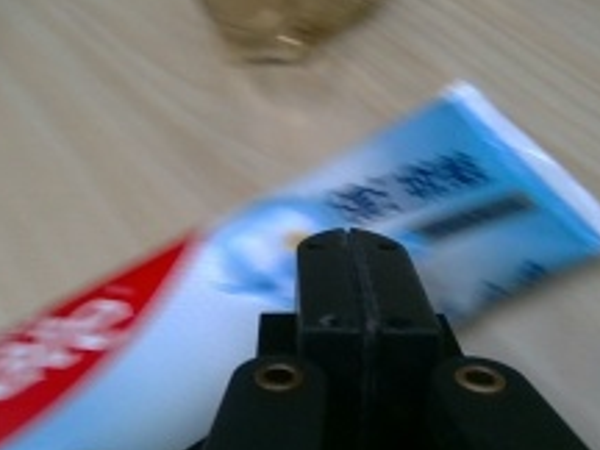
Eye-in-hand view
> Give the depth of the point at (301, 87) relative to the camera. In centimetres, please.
19.1
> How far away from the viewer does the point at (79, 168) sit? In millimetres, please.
184
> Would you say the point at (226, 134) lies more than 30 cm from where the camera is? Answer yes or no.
no
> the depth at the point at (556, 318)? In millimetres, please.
141
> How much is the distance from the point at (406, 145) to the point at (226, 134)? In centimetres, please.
5.4
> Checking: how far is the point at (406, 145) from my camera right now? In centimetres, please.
17.2
